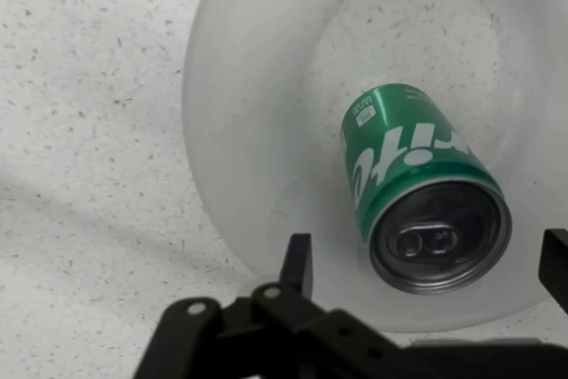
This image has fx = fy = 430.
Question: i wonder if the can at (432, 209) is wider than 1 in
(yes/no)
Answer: yes

